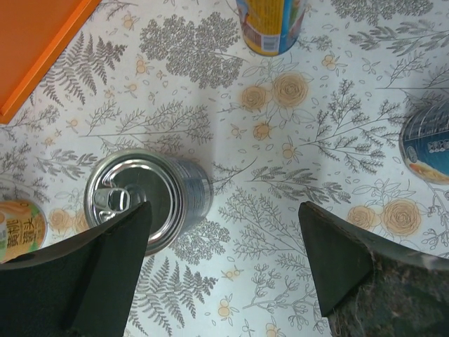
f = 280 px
1. Would pushing the blue can at (424, 135) to the right, as seen from the camera, move it toward the silver-topped can at (133, 177)?
No.
2. A pointer held at the silver-topped can at (133, 177) should indicate the blue can at (424, 135). Which way in the image does it aim horizontally, right or left?
Right.
